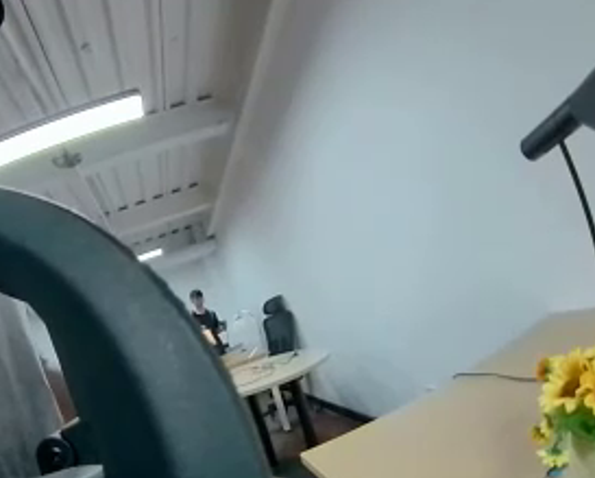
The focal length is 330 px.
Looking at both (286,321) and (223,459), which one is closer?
(223,459)

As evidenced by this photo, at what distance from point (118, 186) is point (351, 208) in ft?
8.498

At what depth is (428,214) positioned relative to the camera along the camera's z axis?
5.062 feet

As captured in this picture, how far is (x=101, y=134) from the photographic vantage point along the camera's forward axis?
235.1 cm

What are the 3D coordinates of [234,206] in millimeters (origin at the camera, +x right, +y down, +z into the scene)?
(-696, -383, 3780)

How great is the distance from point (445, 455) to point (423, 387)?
1.386m

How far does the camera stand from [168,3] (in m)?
1.741

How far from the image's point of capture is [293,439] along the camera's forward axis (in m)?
2.327

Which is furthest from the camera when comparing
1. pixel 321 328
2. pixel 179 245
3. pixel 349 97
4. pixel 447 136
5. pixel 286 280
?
pixel 179 245

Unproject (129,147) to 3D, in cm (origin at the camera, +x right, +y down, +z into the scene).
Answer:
(-126.8, -78.5, 240.6)

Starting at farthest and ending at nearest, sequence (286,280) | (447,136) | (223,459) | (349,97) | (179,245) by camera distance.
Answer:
(179,245) > (286,280) > (349,97) > (447,136) > (223,459)

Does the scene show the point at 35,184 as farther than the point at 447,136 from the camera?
Yes

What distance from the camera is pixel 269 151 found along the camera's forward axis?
104.67 inches

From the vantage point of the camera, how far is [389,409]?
207.5 cm

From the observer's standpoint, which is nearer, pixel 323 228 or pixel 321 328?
pixel 323 228

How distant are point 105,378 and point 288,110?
2354 mm

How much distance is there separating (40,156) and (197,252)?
2.767 meters

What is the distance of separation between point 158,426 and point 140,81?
2650mm

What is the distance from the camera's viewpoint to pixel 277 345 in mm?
3242

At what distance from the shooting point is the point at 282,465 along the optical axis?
191.2cm

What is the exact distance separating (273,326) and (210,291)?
1750 mm

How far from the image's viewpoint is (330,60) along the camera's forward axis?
1.744m

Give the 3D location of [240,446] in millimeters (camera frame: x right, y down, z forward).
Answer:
(-9, 43, 61)
